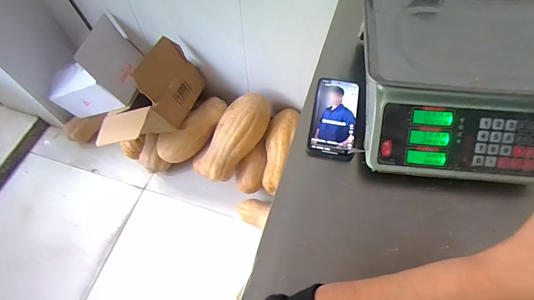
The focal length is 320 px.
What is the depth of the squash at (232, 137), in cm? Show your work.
Opposite edges: (261, 95), (207, 178)
True span across the line of sight ≈ 37.9 cm
Span in the image = √((261 - 207)² + (178 - 95)²) = 99 px
Depth = focal length × true span / span in the image = 320 × 37.9 / 99 = 122.5 cm
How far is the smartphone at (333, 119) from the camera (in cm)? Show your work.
Opposite edges: (341, 80), (328, 158)
True span across the line of sight ≈ 14.0 cm
Span in the image = √((341 - 328)² + (158 - 80)²) = 79 px
Depth = focal length × true span / span in the image = 320 × 14.0 / 79 = 56.7 cm
